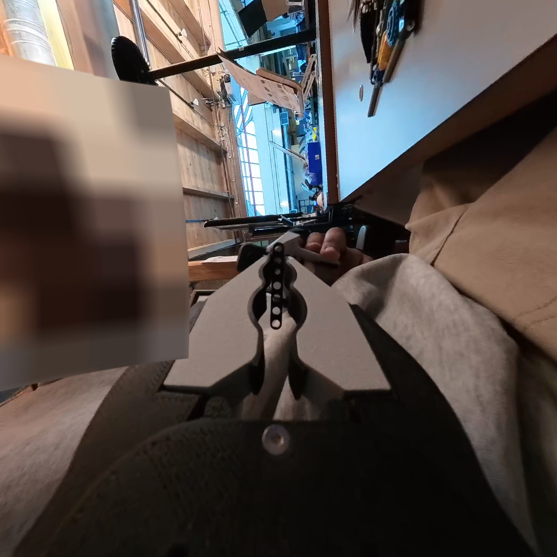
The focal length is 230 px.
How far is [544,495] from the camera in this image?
0.233 ft

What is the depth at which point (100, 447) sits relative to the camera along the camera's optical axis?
0.052m

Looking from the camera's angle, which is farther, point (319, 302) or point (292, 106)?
point (292, 106)

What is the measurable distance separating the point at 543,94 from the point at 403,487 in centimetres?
14.7

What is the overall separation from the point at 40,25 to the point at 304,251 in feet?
9.491

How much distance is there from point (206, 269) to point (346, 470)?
7.505ft

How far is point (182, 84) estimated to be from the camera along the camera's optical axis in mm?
4735

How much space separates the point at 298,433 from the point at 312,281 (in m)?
0.067

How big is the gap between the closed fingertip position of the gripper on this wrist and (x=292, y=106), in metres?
1.505

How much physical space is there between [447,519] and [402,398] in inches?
0.95

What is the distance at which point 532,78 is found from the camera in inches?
3.11

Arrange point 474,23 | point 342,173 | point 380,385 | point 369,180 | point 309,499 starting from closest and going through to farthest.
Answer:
point 309,499, point 380,385, point 474,23, point 369,180, point 342,173

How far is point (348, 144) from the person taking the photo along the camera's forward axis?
1.450ft

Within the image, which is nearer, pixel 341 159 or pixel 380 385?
pixel 380 385

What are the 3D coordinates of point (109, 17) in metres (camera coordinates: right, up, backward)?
(-1.647, 2.543, -2.277)

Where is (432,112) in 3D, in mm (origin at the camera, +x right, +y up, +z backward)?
(81, 87, -123)

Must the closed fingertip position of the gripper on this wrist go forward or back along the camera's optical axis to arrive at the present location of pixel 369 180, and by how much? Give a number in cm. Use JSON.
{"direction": "forward", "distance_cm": 13.7}

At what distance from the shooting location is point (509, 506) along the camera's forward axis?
0.218 ft

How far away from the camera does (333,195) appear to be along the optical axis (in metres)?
0.787

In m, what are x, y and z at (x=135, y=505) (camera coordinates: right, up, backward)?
(-0.025, -0.040, -0.041)

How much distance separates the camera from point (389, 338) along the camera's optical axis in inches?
3.11

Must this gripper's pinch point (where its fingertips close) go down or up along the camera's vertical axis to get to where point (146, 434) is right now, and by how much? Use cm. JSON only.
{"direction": "down", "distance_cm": 5.1}

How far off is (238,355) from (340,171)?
0.660m

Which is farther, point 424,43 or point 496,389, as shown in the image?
point 424,43

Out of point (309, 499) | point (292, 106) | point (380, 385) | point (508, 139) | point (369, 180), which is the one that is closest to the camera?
point (309, 499)

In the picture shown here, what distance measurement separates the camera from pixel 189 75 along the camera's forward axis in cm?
489.2

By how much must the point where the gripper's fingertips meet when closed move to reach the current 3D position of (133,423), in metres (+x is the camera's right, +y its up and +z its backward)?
(-0.035, -0.049, 0.097)
